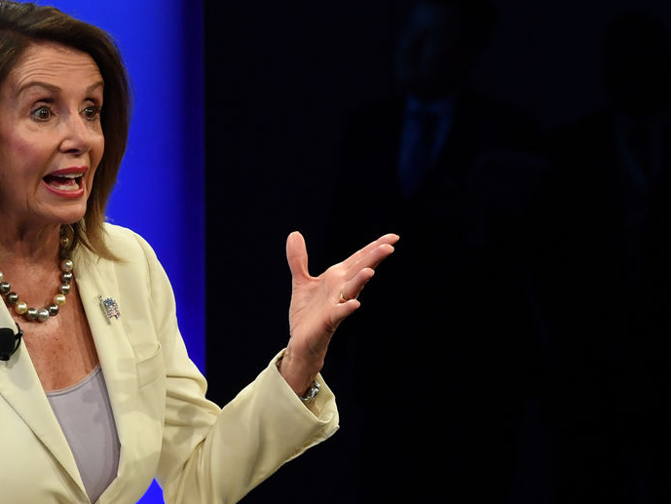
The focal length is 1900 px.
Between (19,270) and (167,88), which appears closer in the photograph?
(19,270)

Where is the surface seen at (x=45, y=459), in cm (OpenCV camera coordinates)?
(-48, 34, 313)

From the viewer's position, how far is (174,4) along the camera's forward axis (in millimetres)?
5857

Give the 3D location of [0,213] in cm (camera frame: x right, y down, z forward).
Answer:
(-59, -7, 336)

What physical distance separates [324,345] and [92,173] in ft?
1.82

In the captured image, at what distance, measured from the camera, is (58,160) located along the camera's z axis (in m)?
3.31

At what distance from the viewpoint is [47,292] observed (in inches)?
138

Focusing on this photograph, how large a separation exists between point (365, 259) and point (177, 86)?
2700mm

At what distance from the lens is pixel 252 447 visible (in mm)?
3623

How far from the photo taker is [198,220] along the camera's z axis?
238 inches

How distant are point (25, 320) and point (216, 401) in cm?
268

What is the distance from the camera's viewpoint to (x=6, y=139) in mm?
3237

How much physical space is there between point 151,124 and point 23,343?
8.80 ft

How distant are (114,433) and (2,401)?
1.11ft

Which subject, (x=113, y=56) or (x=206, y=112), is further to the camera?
(x=206, y=112)

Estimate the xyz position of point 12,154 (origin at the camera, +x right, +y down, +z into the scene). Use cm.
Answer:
(-55, -17, 324)

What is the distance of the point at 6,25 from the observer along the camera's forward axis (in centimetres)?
329

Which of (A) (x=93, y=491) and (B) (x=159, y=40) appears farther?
(B) (x=159, y=40)

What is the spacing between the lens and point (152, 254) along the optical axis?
3.87 meters

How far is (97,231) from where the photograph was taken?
12.0 feet

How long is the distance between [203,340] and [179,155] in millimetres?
609
